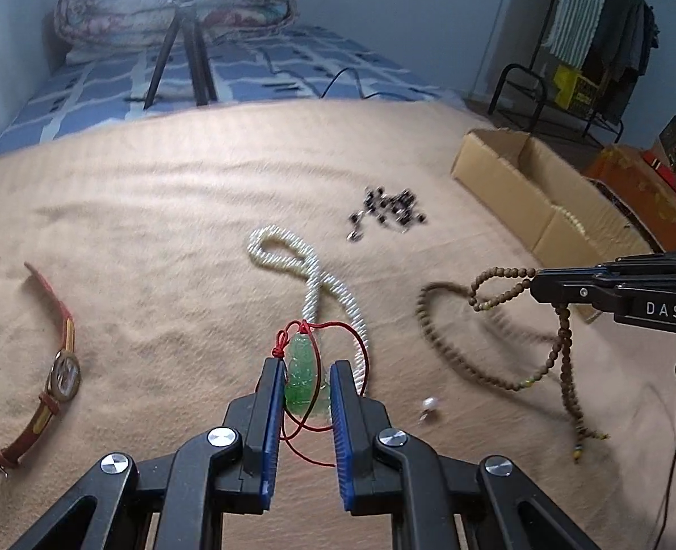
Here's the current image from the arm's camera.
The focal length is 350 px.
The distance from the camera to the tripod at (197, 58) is 15.2 in.
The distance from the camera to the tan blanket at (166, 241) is 10.1 in.
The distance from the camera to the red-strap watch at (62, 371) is 6.0 in.
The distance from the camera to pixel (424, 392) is 8.4 in.
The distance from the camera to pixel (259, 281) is 9.8 in.
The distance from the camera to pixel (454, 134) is 20.4 in.
